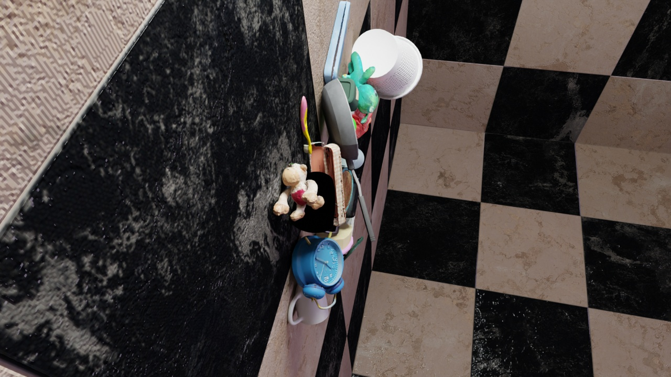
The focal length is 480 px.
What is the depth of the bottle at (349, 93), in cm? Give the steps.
Opposite edges: (341, 77), (355, 110)
Real size ≈ 8.8 cm
Size in pixels = √((355 - 341)² + (110 - 77)²) = 36 px
Depth = focal length · real size / size in pixels = 480 · 8.8 / 36 = 117.3 cm
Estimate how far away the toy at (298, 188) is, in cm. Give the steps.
Opposite edges: (295, 163), (295, 221)
Real size ≈ 10.2 cm
Size in pixels = 221 - 163 = 58 px
Depth = focal length · real size / size in pixels = 480 · 10.2 / 58 = 84.4 cm
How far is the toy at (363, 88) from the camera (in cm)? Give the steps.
Opposite edges: (351, 53), (373, 111)
Real size ≈ 15.9 cm
Size in pixels = √((373 - 351)² + (111 - 53)²) = 62 px
Depth = focal length · real size / size in pixels = 480 · 15.9 / 62 = 123.1 cm
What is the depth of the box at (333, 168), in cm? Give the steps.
Opposite edges: (327, 144), (334, 225)
Real size ≈ 17.4 cm
Size in pixels = √((334 - 327)² + (225 - 144)²) = 81 px
Depth = focal length · real size / size in pixels = 480 · 17.4 / 81 = 103.1 cm
